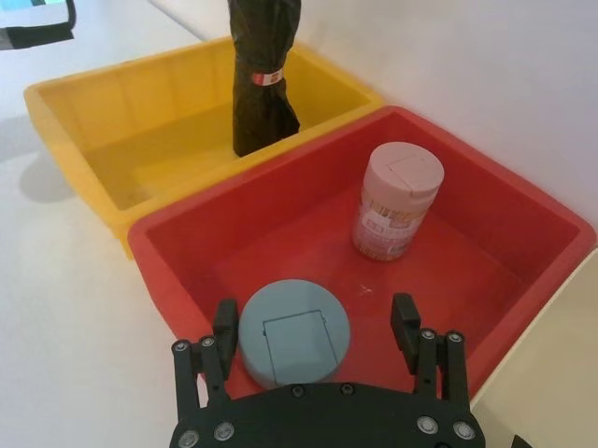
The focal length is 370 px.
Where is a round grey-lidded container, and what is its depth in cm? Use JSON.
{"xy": [294, 332], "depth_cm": 15.9}
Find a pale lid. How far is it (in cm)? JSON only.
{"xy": [404, 168], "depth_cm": 23.9}
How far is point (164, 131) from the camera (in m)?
0.369
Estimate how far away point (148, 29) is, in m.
0.500
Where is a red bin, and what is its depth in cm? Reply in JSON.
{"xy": [159, 261], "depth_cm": 19.4}
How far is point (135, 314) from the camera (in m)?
0.248
